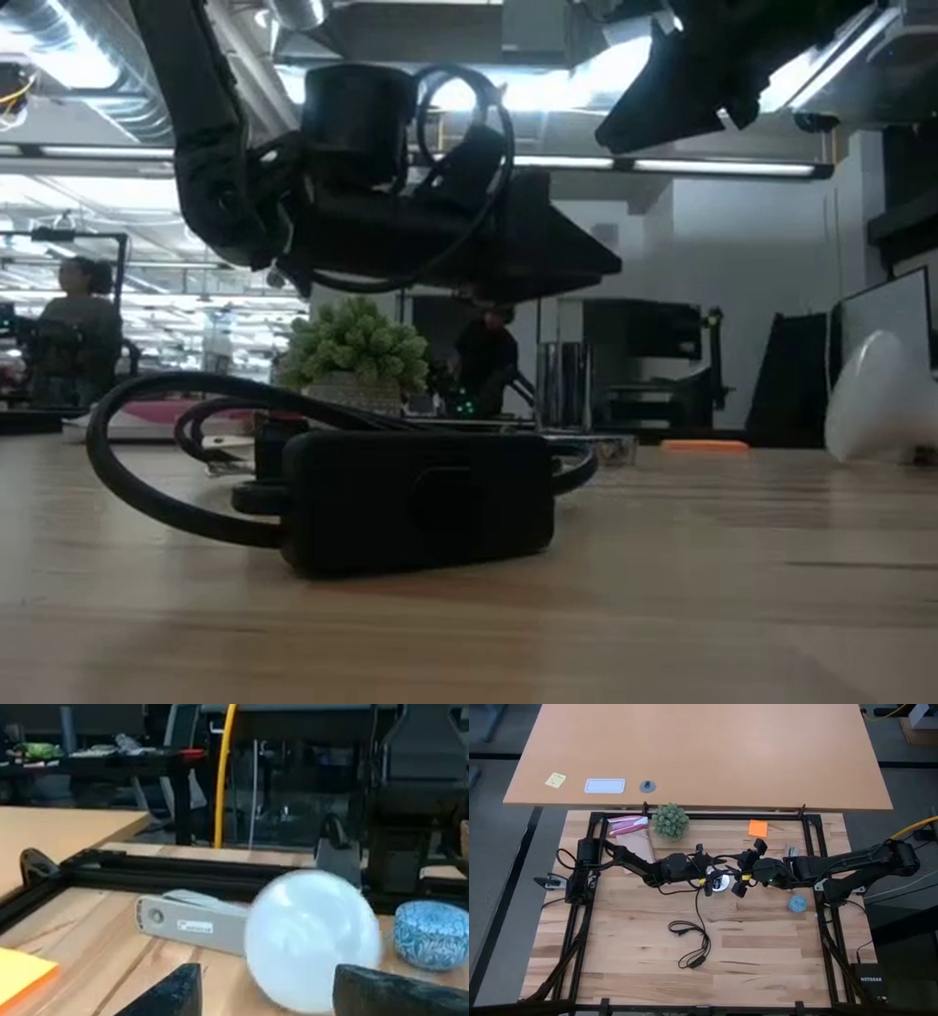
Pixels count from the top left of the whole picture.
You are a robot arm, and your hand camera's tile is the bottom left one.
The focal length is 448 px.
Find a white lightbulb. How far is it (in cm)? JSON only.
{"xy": [309, 942], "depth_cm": 27.8}
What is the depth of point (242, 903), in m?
0.476
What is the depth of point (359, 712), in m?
0.717
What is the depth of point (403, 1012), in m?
0.079
